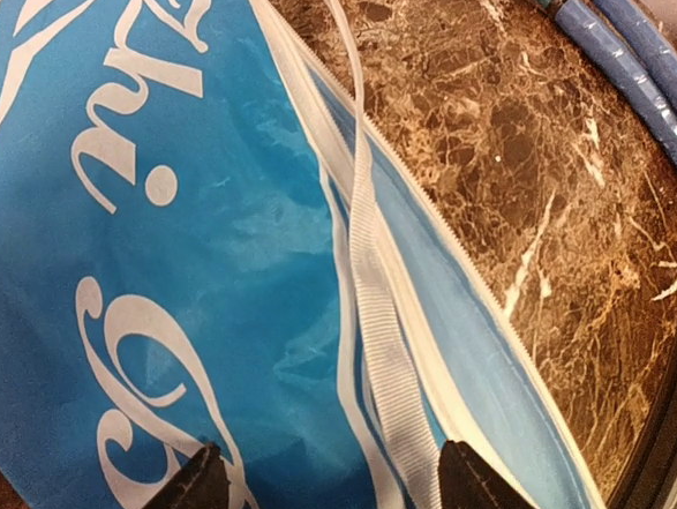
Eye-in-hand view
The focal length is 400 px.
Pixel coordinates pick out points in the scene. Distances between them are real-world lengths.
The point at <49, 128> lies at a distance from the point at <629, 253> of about 27 centimetres.
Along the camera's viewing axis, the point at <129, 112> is 13 centimetres out.
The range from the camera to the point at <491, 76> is 18 centimetres.
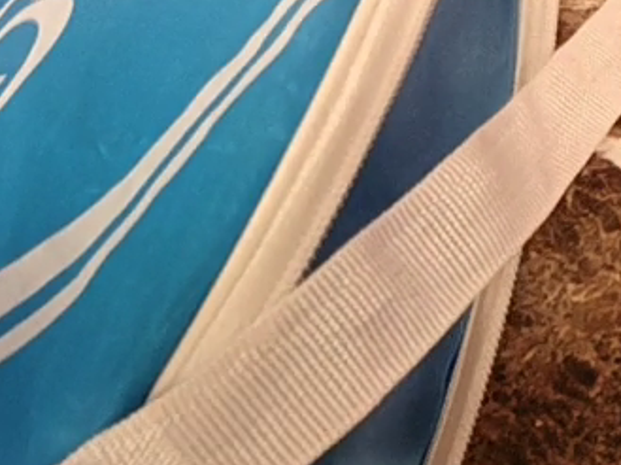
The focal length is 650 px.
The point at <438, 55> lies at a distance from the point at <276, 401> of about 9 centimetres.
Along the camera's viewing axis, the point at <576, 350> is 12 centimetres out.
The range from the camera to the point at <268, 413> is 9 centimetres.
